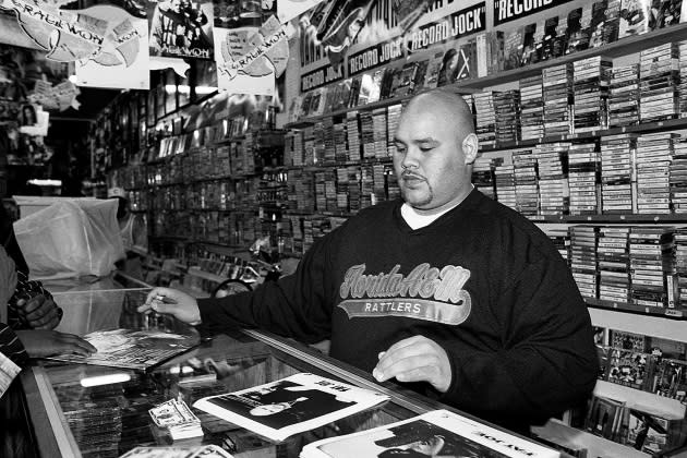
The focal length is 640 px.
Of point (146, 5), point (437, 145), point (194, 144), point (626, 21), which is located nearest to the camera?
point (437, 145)

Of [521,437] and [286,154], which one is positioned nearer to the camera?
[521,437]

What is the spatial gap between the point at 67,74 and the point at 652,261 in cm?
902

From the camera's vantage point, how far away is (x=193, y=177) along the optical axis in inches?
361

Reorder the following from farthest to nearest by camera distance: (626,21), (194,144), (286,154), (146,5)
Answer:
(194,144)
(286,154)
(146,5)
(626,21)

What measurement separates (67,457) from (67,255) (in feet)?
11.4

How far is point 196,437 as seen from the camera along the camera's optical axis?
1.10m

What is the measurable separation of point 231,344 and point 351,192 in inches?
137

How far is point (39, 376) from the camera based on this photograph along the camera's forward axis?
4.94ft

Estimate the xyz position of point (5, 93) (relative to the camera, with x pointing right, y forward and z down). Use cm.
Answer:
(-563, 1071, -226)

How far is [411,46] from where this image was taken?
4.94m

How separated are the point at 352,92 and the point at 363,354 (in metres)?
3.72

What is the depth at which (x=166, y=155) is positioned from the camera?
10.6 meters

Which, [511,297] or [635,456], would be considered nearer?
[511,297]

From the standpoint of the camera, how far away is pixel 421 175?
2092 millimetres

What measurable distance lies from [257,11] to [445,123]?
240 centimetres

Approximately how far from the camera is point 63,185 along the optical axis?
57.4 feet

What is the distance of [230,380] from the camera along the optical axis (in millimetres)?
1487

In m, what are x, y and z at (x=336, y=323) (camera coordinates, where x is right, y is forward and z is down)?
(-0.02, 2.07, 0.30)

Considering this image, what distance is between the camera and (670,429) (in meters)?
3.12

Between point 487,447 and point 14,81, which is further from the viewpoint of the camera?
point 14,81

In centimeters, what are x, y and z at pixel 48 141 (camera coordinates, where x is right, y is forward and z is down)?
(-868, 1889, -258)

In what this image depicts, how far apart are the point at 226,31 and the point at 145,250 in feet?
14.1
